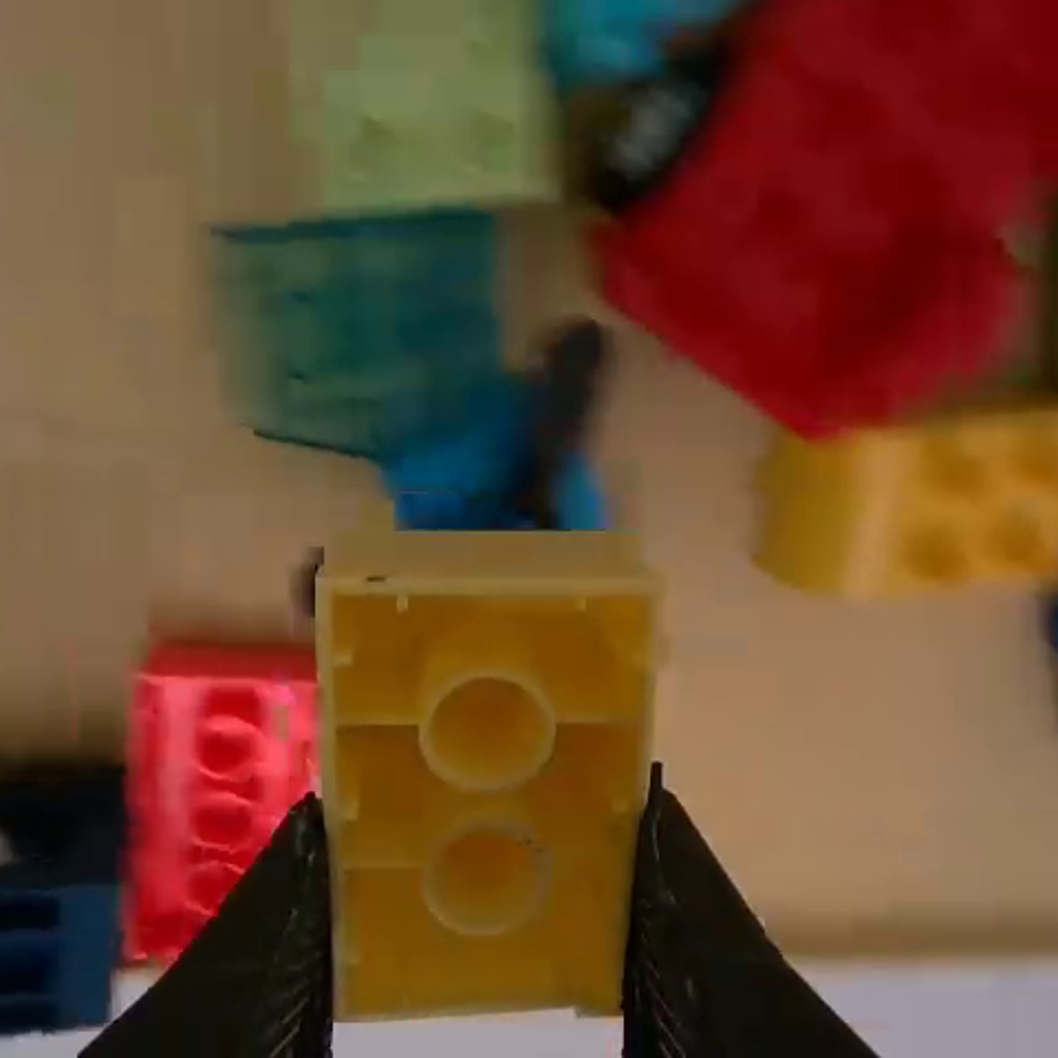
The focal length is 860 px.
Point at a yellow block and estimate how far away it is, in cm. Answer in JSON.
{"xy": [486, 772], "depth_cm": 8.2}
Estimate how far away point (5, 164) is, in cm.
12.4
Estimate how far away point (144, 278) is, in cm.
13.3
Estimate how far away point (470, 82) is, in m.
0.11
